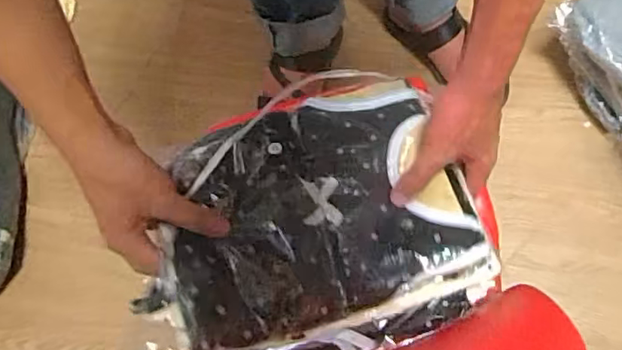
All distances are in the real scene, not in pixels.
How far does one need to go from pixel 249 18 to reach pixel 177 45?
0.14 m

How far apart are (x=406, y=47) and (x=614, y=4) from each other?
12.90 inches

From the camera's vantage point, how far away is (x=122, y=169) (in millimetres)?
456

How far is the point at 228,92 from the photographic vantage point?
109.0 cm

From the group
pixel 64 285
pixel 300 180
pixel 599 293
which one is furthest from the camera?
pixel 64 285

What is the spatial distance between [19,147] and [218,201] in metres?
0.57

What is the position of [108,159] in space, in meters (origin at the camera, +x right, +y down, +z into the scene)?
(-0.145, -0.012, 0.447)

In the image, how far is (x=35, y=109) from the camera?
0.41 m

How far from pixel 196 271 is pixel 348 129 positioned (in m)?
0.19

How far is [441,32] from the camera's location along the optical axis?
88.6 cm

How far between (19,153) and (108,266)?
0.22m

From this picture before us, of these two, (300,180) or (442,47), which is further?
(442,47)

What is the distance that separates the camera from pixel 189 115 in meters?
1.06

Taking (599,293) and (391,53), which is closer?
(599,293)

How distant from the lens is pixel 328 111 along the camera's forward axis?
0.56m

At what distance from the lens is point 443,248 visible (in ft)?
1.55

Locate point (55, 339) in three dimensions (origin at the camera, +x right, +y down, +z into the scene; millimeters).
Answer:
(-359, 236, 897)

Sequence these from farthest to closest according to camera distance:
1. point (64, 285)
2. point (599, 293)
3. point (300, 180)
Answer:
point (64, 285)
point (599, 293)
point (300, 180)

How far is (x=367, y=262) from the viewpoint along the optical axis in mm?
487

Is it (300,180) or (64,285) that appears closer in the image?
(300,180)

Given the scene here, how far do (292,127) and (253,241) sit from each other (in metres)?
0.12

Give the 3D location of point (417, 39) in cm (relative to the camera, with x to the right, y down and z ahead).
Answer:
(17.8, -22.4, 90.6)

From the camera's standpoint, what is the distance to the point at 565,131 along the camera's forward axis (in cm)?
87.8
